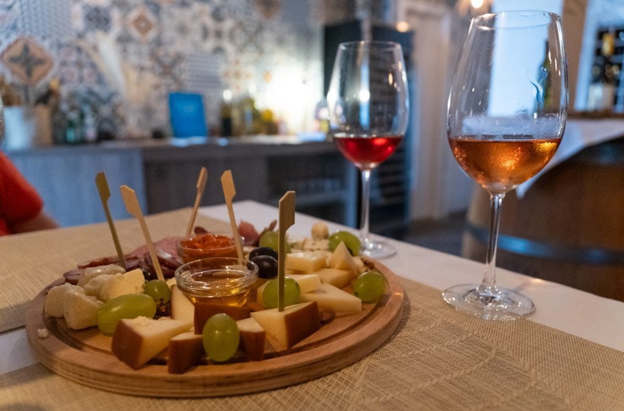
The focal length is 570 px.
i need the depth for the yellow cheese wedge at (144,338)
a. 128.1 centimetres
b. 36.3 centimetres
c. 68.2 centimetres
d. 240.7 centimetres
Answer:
b
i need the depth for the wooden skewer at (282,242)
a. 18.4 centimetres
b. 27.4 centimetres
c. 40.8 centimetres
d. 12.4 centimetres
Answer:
c
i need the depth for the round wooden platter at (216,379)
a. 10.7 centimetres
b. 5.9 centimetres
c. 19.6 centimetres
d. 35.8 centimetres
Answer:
d
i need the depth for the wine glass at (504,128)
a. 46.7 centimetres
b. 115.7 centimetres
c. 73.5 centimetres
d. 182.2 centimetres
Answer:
a
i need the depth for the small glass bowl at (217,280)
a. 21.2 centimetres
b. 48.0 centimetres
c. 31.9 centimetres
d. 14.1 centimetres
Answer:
b
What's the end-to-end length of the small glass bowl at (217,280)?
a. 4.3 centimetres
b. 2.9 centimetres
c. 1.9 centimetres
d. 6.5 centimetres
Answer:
d
